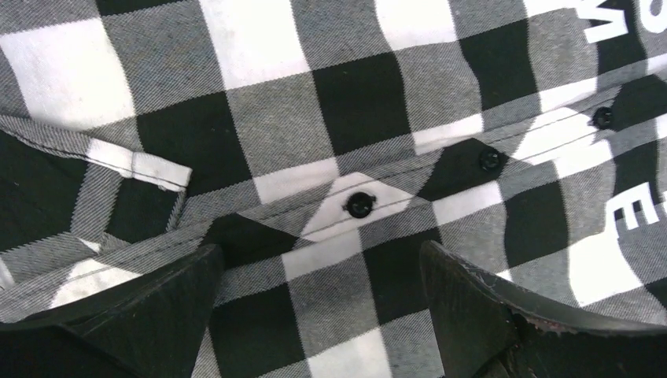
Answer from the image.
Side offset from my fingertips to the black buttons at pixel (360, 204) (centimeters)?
Right 1.8 centimeters.

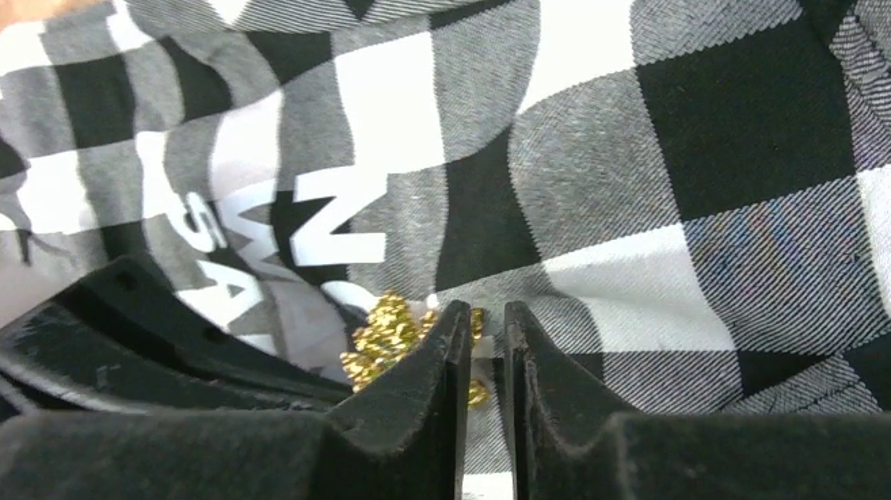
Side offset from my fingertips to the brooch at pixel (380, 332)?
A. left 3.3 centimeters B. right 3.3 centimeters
A.

